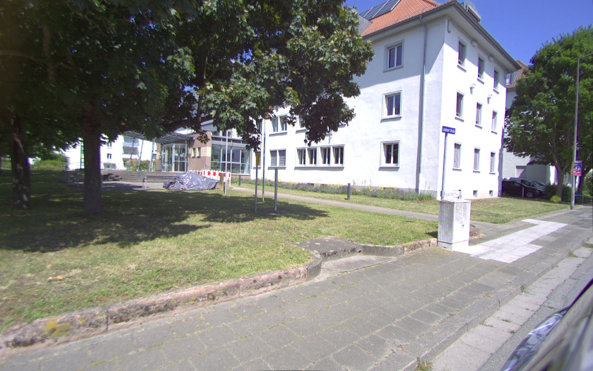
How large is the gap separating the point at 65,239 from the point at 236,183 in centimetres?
2214

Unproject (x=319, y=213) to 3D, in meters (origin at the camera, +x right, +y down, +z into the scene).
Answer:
(0.85, 0.95, 9.61)

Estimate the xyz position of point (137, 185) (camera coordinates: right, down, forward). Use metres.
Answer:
(-10.40, 0.20, 20.53)

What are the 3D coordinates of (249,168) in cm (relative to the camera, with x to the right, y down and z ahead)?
(-449, -133, 3161)

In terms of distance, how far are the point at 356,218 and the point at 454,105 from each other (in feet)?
44.2

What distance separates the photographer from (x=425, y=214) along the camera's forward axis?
1179cm

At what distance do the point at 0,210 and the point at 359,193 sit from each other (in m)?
16.4

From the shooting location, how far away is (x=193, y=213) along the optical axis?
9.30 metres

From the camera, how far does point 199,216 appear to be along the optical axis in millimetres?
8274

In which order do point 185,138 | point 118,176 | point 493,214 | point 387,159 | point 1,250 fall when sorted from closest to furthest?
point 1,250 < point 493,214 < point 387,159 < point 118,176 < point 185,138

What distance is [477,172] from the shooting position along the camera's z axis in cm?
2090

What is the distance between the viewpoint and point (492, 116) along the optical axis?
22542mm

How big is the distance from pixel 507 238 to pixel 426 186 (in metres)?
10.3

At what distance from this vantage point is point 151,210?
389 inches

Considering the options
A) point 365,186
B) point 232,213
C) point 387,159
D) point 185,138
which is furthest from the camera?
point 185,138

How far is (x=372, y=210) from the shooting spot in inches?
464

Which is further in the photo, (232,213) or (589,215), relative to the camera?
(589,215)

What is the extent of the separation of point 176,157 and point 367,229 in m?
31.0

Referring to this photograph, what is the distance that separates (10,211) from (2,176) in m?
26.1

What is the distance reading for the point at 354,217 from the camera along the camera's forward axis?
8689 millimetres

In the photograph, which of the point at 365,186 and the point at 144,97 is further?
the point at 365,186

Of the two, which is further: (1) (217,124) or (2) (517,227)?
(2) (517,227)

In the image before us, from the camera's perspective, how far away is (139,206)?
441 inches
